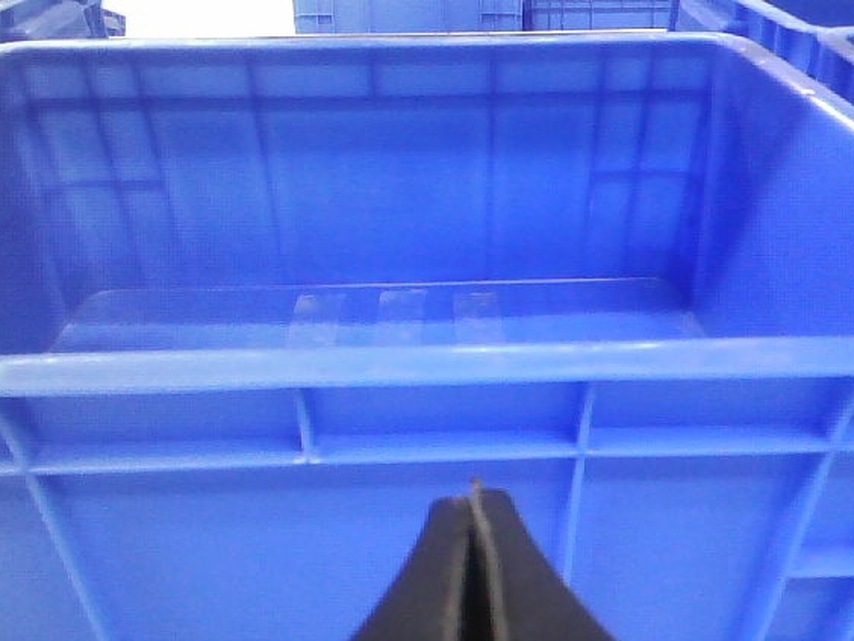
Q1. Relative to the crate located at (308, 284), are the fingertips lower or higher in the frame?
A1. The fingertips are lower in the frame.

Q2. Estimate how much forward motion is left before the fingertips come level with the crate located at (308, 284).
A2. 36.9 cm.

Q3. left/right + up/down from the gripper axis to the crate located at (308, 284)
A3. The gripper should go 9.9 cm left and 6.0 cm down.

